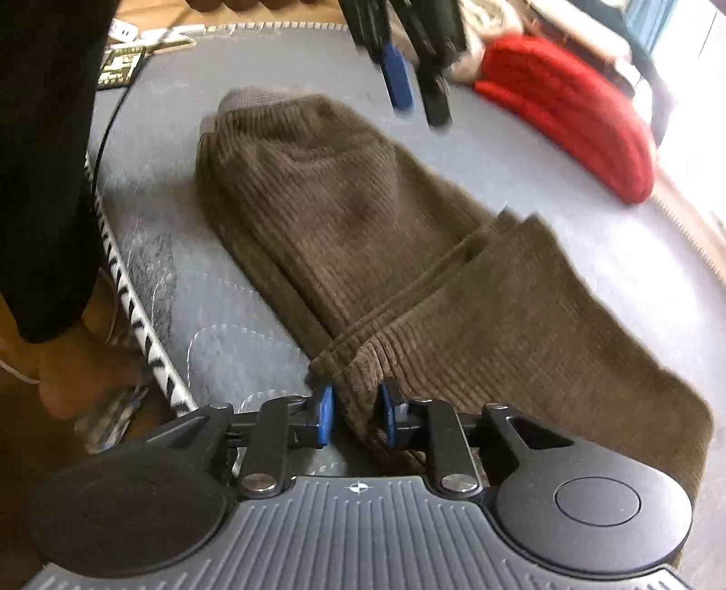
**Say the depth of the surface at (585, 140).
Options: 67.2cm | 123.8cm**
67.2cm

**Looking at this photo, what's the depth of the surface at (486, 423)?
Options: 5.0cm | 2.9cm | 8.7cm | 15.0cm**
8.7cm

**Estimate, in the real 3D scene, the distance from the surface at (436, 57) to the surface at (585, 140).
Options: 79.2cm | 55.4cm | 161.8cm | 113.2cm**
79.2cm

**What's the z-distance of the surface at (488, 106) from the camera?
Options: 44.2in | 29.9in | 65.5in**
29.9in

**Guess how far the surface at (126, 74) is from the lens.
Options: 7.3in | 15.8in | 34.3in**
15.8in

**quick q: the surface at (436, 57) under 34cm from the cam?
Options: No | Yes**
Yes

